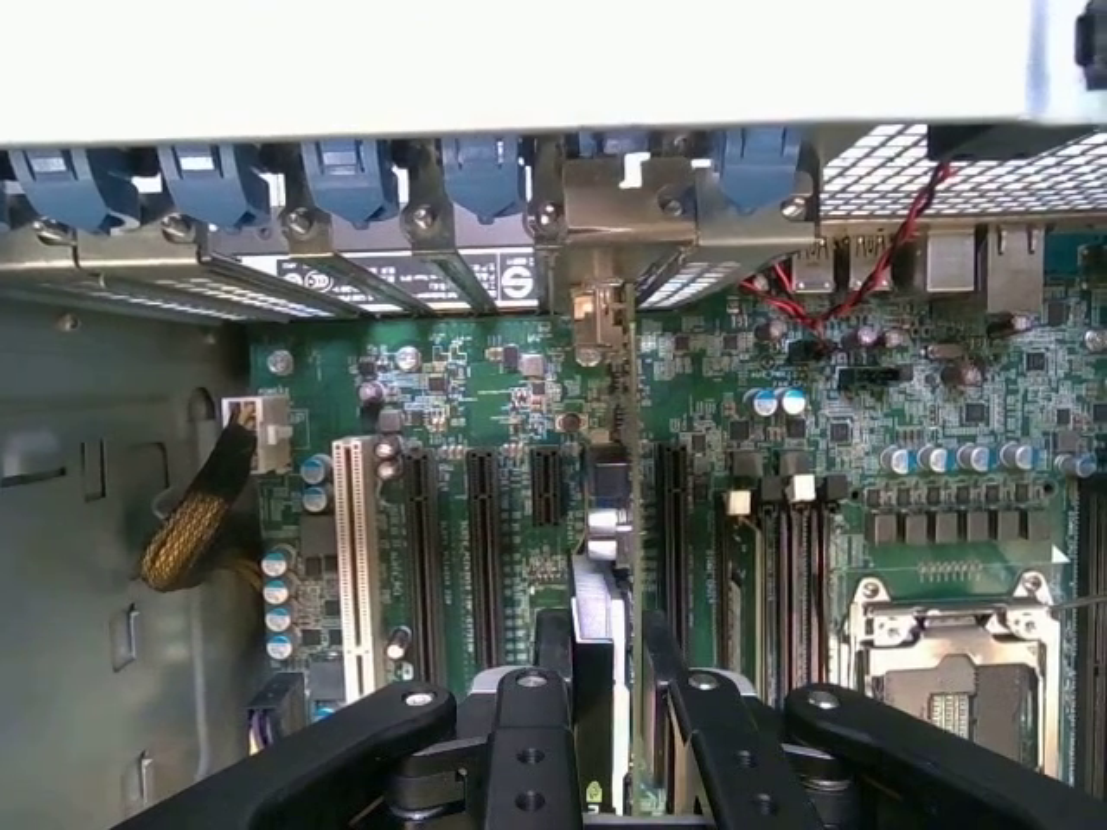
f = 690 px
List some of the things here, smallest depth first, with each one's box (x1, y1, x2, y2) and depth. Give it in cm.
- blue plastic clip: [9, 149, 140, 233]; 9.8 cm
- blue plastic clip: [301, 138, 400, 228]; 9.8 cm
- blue plastic clip: [441, 137, 526, 225]; 9.8 cm
- blue plastic clip: [157, 144, 270, 230]; 9.9 cm
- blue plastic clip: [713, 126, 803, 214]; 9.9 cm
- cylindrical capacitor: [754, 320, 787, 344]; 21.3 cm
- cylindrical capacitor: [299, 453, 332, 486]; 21.4 cm
- cylindrical capacitor: [744, 389, 778, 418]; 21.5 cm
- black expansion slot: [654, 444, 692, 648]; 21.5 cm
- black expansion slot: [465, 450, 503, 669]; 21.5 cm
- cylindrical capacitor: [777, 389, 808, 417]; 21.5 cm
- black expansion slot: [405, 448, 446, 685]; 21.6 cm
- cylindrical capacitor: [918, 444, 950, 474]; 21.6 cm
- black expansion slot: [529, 446, 564, 527]; 21.7 cm
- cylindrical capacitor: [1000, 441, 1034, 472]; 21.8 cm
- cylindrical capacitor: [880, 446, 910, 476]; 21.8 cm
- cylindrical capacitor: [1055, 453, 1097, 479]; 21.8 cm
- cylindrical capacitor: [957, 444, 991, 474]; 21.9 cm
- cylindrical capacitor: [386, 626, 412, 661]; 21.9 cm

